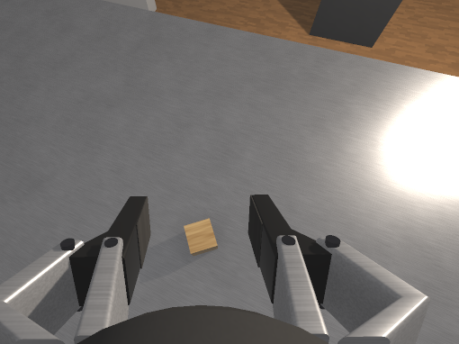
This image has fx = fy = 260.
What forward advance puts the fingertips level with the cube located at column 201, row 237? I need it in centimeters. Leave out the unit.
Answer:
17.7
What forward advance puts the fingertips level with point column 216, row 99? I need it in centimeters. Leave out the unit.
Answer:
38.3
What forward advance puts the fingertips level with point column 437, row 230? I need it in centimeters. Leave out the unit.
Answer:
19.1
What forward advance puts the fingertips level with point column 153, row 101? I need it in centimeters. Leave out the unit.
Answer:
39.2
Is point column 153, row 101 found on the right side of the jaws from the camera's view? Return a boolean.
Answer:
False
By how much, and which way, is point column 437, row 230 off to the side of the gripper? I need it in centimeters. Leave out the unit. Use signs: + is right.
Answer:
32.9
